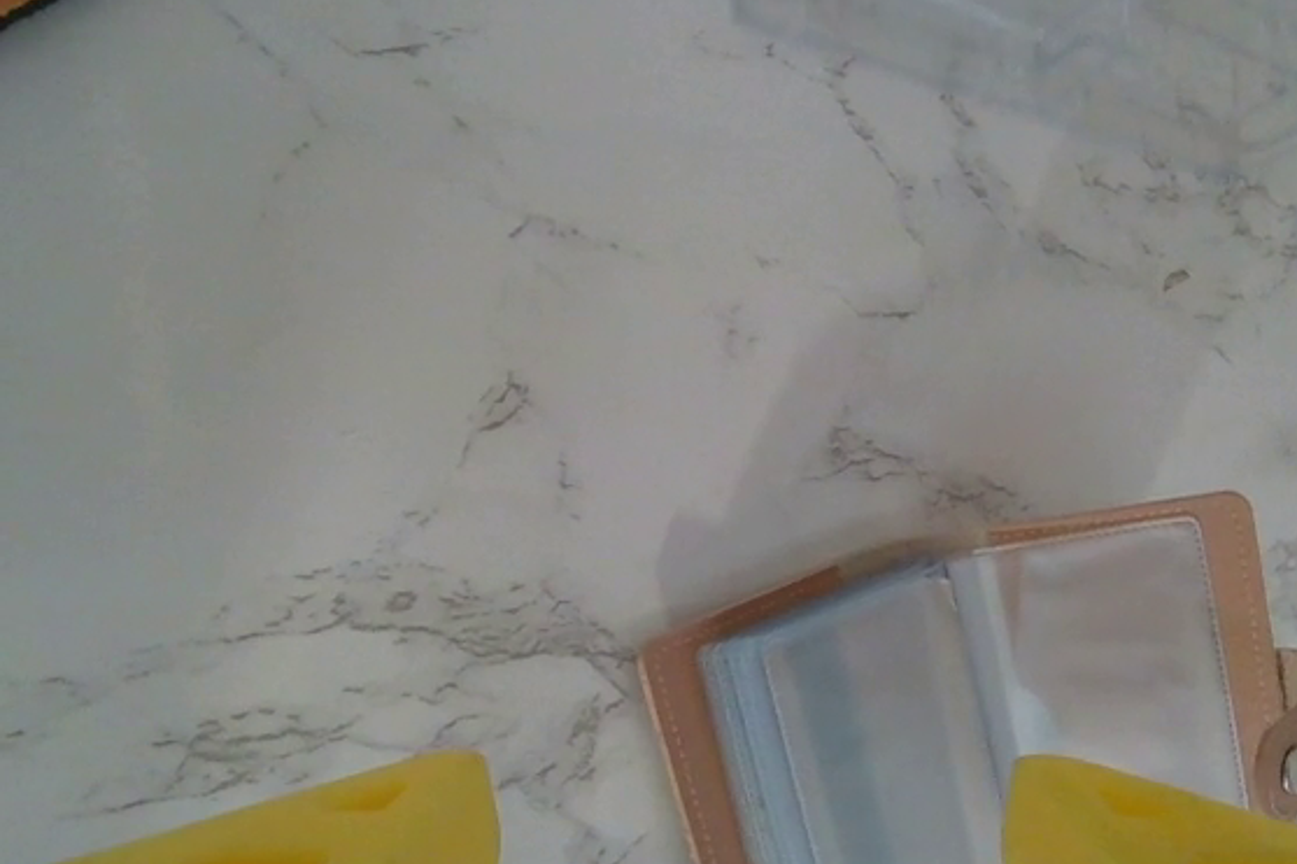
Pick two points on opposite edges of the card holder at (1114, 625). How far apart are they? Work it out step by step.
Physical size ~ 14.3 cm
Edge pixels: (694, 855), (1262, 597)
Size in the image = sqrt((1262 - 694)**2 + (855 - 597)**2) = 624 px
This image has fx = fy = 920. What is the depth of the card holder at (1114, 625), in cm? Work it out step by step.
Distance from the camera = focal length * physical size / size in the image = 920 * 14.3 / 624 = 21.1 cm
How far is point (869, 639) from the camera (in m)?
0.212
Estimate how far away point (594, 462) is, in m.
0.198
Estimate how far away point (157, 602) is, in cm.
15.8
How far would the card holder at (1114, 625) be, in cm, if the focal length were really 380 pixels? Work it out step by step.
Distance from the camera = focal length * physical size / size in the image = 380 * 14.3 / 624 = 8.7 cm
